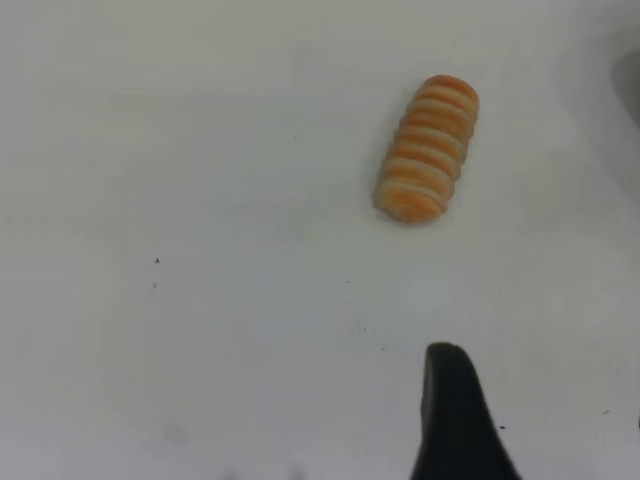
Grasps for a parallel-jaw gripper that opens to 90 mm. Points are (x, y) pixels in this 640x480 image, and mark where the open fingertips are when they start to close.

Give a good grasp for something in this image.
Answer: [[381, 136], [471, 170]]

